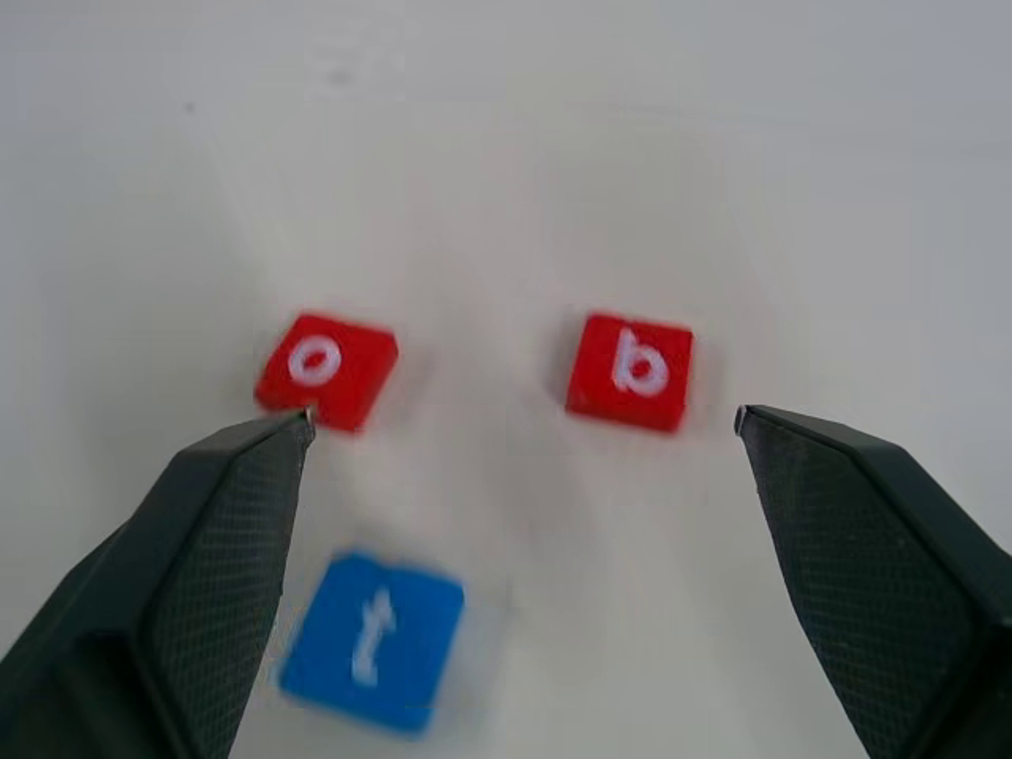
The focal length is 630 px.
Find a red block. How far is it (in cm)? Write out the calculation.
Position in the image: (332, 364)
Edges: (274, 354), (382, 385)
Size in pixels = √((382 - 274)² + (385 - 354)²) = 112 px
Actual size ≈ 3.0 cm
Depth = focal length · actual size / size in pixels = 630 · 3.0 / 112 = 16.9 cm
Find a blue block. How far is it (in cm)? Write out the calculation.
Position in the image: (370, 652)
Edges: (307, 616), (445, 662)
Size in pixels = √((445 - 307)² + (662 - 616)²) = 145 px
Actual size ≈ 2.9 cm
Depth = focal length · actual size / size in pixels = 630 · 2.9 / 145 = 12.6 cm
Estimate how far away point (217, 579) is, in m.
0.068
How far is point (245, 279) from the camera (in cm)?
19.7
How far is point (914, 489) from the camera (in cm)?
6.9
